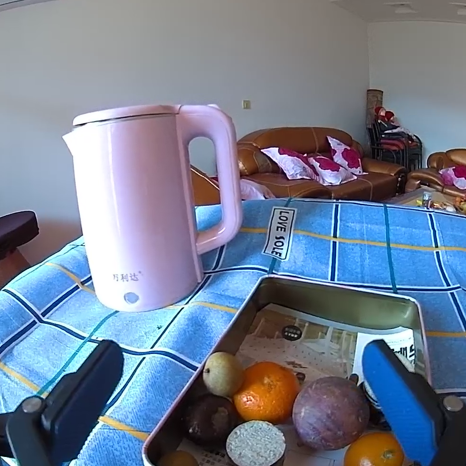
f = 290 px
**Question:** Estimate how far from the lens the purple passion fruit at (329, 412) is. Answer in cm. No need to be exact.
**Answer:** 14 cm.

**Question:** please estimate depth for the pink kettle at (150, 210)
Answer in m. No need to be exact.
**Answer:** Its depth is about 0.28 m.

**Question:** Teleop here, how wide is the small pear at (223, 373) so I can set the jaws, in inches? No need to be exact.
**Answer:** Looks like 1 in.

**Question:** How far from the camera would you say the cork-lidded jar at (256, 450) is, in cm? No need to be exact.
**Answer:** 14 cm or so.

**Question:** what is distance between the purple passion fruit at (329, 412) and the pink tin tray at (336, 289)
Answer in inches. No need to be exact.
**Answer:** Around 5 in, point to point.

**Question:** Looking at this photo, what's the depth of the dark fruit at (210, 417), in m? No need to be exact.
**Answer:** Somewhere near 0.16 m.

